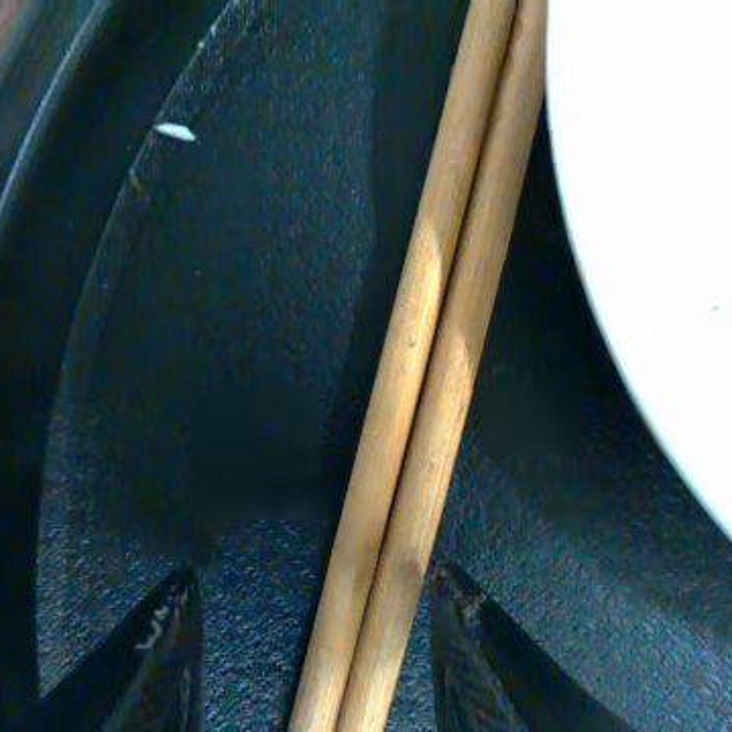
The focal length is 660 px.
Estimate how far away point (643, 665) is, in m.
0.106
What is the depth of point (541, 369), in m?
0.107
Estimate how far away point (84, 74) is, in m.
0.100
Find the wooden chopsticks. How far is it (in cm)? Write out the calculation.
Pixel: (432, 387)
Endpoints: (381, 357), (474, 380)
Apparent size = √((474 − 381)² + (380 − 357)²) = 96 px
True size ≈ 1.5 cm
Depth = focal length × true size / apparent size = 660 × 1.5 / 96 = 10.3 cm
